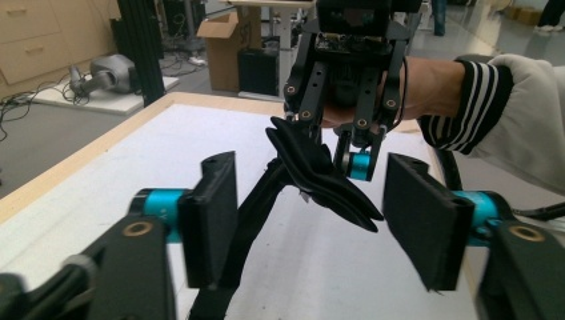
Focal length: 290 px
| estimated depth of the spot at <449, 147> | 0.286 metres. |
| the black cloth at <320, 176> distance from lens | 0.131 metres. |
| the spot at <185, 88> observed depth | 2.402 metres. |
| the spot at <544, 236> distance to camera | 0.062 metres. |
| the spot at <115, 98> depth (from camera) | 2.130 metres. |
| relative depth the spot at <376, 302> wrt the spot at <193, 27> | -2.986 metres. |
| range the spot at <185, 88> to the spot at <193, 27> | 1.251 metres. |
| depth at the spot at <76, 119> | 1.933 metres. |
